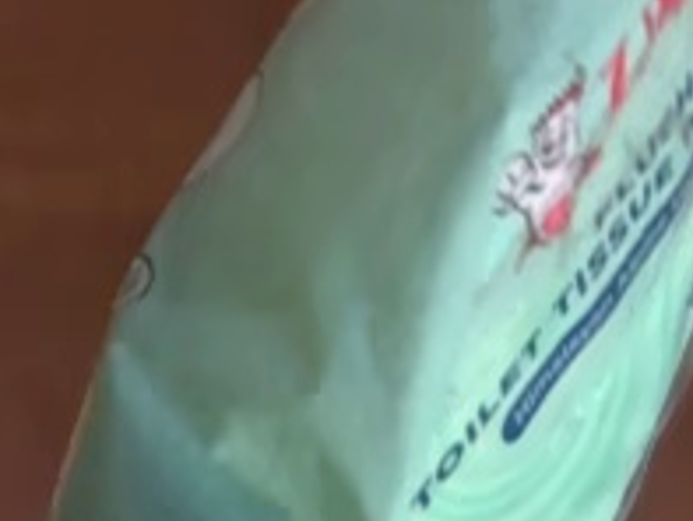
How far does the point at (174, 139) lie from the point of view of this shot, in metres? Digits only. 0.465
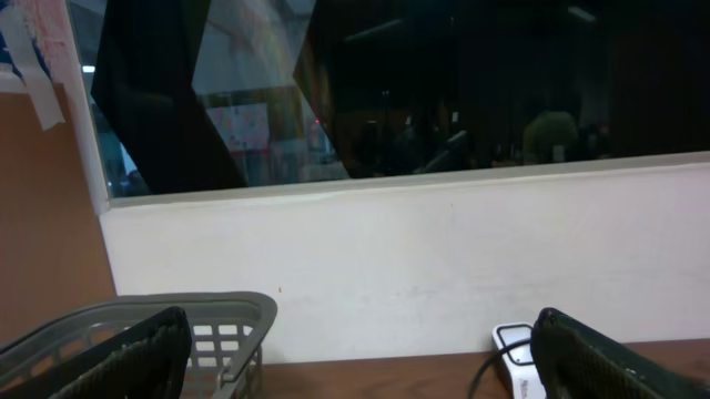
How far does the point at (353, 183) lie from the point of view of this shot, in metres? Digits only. 0.714
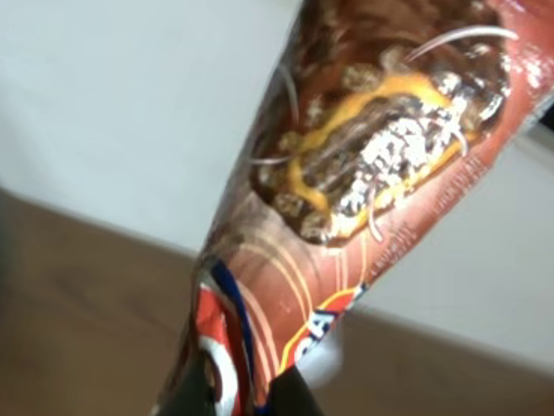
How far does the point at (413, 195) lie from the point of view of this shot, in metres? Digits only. 0.081
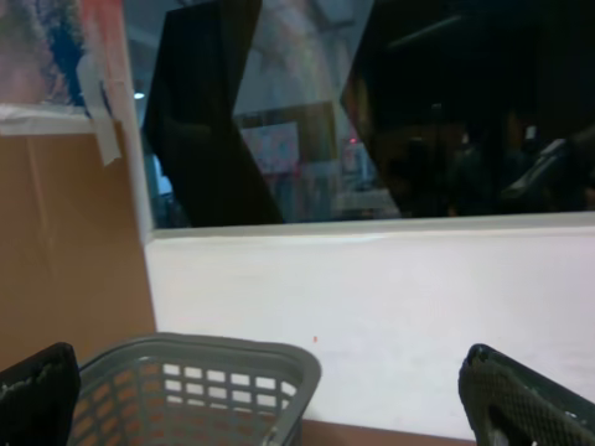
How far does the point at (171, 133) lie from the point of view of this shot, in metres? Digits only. 0.789
